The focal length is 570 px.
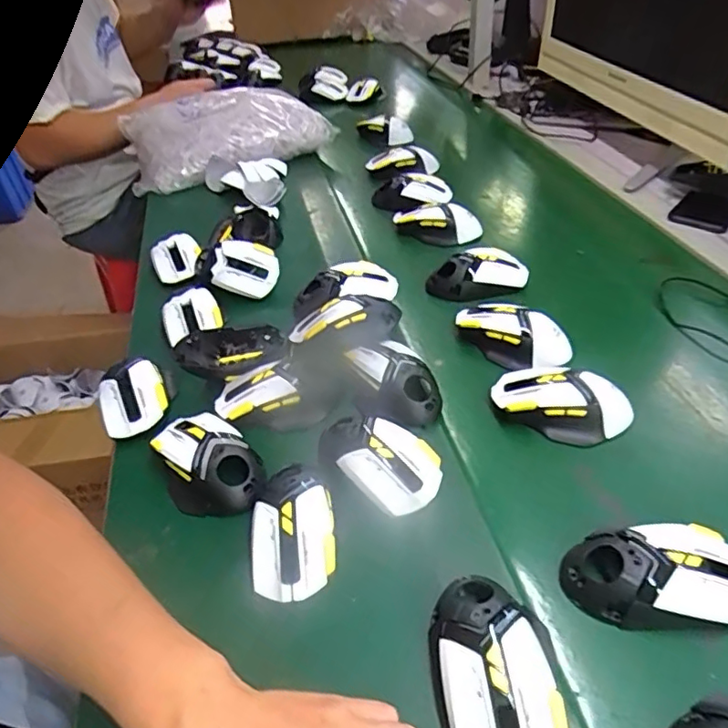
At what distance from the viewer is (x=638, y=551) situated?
378mm

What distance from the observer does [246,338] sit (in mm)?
606

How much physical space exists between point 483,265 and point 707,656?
0.437 metres

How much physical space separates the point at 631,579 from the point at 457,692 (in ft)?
0.456

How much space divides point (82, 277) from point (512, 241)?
82.62 inches

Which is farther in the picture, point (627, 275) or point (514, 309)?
point (627, 275)

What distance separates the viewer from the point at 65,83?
1.132 metres

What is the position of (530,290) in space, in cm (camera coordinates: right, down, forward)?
(21.5, -9.5, 73.1)

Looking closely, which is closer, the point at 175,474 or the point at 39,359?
the point at 175,474

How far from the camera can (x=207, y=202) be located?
95.8 centimetres

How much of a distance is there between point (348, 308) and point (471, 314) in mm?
135

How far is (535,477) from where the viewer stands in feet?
1.584

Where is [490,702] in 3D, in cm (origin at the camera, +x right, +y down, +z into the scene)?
(7.1, 19.0, 31.8)

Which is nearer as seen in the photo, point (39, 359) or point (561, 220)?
point (561, 220)

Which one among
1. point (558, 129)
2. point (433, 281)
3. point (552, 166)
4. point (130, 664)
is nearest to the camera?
point (130, 664)

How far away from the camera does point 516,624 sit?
343mm

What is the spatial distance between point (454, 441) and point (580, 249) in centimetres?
39.1

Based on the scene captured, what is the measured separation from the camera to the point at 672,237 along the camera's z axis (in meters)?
0.759

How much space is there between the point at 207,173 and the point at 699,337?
30.68 inches

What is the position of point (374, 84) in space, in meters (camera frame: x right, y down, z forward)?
(0.024, -0.647, 1.312)

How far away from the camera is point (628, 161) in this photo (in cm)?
94.1

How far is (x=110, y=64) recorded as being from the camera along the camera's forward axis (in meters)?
1.278

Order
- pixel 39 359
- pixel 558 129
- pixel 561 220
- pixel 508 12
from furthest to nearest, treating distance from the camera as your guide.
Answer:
1. pixel 508 12
2. pixel 39 359
3. pixel 558 129
4. pixel 561 220
